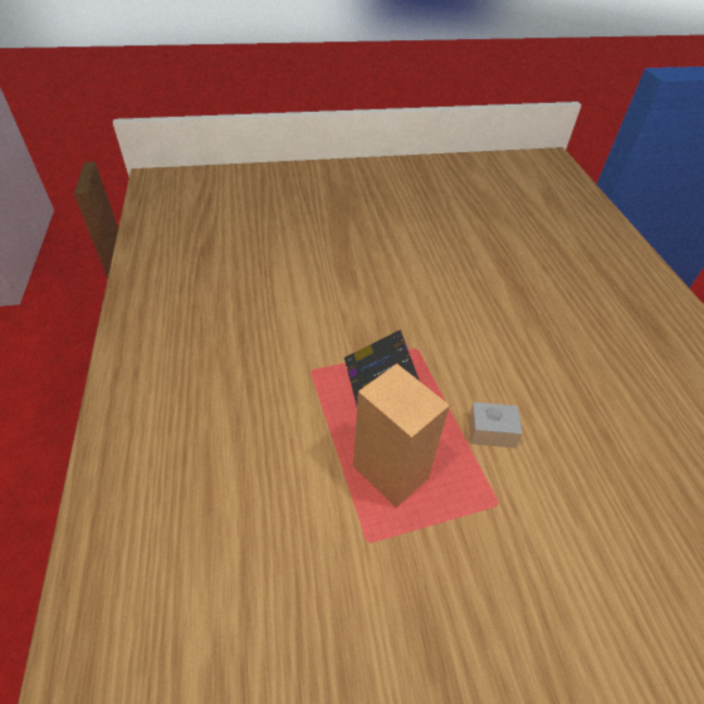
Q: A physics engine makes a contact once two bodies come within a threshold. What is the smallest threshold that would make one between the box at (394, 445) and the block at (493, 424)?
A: 9 centimeters
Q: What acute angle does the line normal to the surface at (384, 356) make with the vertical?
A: 29°
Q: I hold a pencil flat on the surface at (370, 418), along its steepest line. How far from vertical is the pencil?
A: 0°
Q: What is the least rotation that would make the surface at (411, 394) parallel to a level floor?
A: 0°
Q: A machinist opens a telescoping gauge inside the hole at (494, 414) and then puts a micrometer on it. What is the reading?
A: 3 centimeters
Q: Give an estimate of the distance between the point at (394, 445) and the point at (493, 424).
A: 22 centimeters
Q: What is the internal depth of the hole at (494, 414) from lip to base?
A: 2 centimeters
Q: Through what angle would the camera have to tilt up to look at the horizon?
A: 48°
